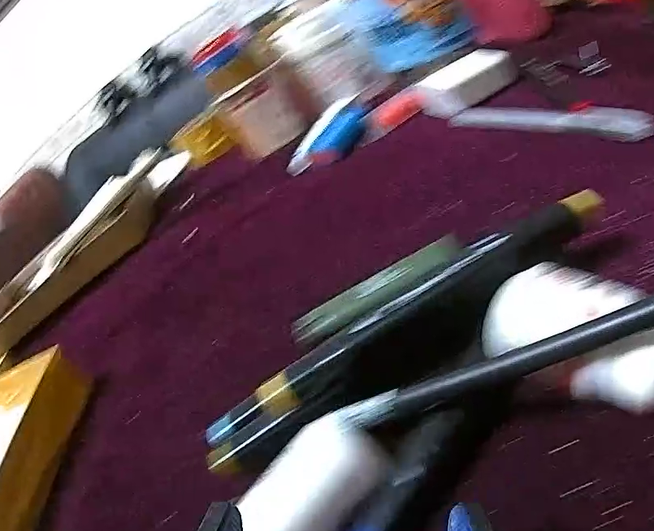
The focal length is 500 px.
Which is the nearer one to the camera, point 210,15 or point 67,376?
point 67,376

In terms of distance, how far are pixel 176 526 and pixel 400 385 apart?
11.4 centimetres

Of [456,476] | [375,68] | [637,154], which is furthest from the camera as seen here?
[375,68]

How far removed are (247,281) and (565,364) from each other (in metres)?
0.218

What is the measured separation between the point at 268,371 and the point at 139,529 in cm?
9.8

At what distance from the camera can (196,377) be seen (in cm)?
26.2

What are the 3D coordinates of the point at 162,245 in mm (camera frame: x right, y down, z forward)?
(-157, -24, 465)

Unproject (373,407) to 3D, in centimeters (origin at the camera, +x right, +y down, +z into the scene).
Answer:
(1.4, 4.4, 15.1)

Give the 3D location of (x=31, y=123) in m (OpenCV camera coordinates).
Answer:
(-1.199, -0.664, 1.771)

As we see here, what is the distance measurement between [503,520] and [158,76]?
68.39 inches

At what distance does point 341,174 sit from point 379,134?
0.166 feet

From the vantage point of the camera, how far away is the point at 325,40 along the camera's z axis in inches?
16.97

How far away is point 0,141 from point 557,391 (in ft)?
7.584

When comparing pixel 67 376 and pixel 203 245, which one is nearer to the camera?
pixel 67 376

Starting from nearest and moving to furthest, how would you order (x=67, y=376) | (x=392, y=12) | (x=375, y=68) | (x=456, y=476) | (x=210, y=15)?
(x=456, y=476), (x=67, y=376), (x=392, y=12), (x=375, y=68), (x=210, y=15)

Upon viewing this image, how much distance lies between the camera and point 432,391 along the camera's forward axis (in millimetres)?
143

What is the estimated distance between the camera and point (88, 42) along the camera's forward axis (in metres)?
1.602

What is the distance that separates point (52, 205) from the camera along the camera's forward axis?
70.20 inches

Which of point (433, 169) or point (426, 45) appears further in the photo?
point (426, 45)

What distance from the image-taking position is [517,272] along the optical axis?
16.4cm

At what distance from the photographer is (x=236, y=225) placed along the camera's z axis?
0.397 meters

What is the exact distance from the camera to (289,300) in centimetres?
26.9

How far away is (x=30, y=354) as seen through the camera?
47.8 centimetres
